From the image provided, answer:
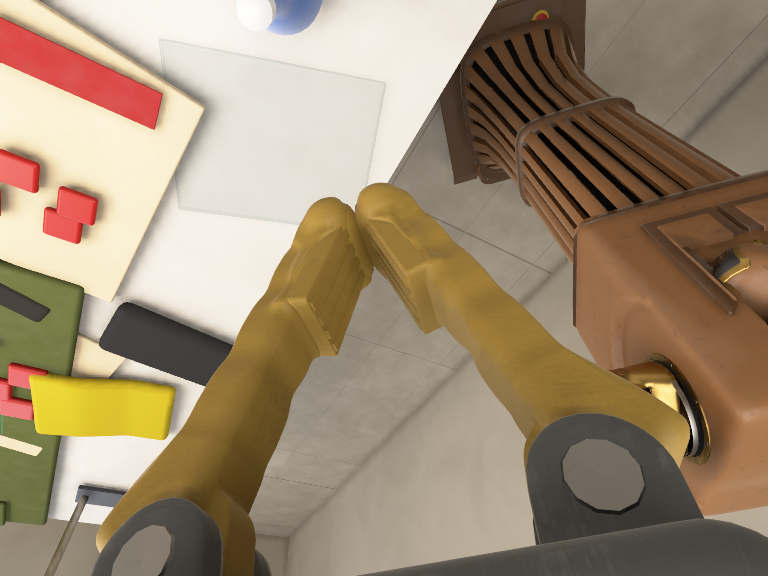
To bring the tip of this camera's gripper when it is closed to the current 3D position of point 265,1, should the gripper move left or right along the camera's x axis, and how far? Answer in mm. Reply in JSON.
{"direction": "left", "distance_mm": 100}

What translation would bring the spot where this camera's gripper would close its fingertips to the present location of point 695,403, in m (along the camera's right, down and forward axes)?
(0.329, 0.138, 0.309)

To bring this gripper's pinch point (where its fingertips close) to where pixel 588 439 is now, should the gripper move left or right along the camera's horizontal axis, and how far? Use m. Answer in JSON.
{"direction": "right", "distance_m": 0.033}

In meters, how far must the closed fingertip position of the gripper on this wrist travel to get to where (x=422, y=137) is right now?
1.56

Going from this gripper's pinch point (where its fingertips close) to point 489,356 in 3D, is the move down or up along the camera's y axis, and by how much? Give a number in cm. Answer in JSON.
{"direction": "down", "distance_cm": 3.1}

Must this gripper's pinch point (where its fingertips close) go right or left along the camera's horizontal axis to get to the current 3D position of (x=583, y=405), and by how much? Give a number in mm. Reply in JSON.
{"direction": "right", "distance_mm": 36}

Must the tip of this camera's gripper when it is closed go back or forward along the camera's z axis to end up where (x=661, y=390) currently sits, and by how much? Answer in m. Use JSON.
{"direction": "forward", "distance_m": 0.333}

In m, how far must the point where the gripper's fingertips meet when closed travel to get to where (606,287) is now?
0.54

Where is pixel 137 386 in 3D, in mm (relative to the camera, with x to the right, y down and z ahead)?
(-699, 279, 1214)

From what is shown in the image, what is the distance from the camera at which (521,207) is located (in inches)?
71.51

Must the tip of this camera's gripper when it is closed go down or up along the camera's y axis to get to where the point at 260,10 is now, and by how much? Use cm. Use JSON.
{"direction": "up", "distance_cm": 23.0}

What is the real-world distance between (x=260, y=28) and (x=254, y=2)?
0.070 feet

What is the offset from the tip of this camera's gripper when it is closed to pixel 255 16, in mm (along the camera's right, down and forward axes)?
(-110, -226, 252)

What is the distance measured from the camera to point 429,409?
2.60 m

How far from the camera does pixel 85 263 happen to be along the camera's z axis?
3.109ft

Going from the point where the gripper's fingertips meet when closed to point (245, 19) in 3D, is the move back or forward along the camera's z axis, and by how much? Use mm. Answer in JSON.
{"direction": "forward", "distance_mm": 256}

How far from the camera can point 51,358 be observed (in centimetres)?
111.5

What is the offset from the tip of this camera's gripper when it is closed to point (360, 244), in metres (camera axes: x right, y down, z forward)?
(-0.001, 0.006, -0.009)

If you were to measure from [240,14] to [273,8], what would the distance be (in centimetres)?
3.1

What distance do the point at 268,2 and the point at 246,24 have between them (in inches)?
1.11
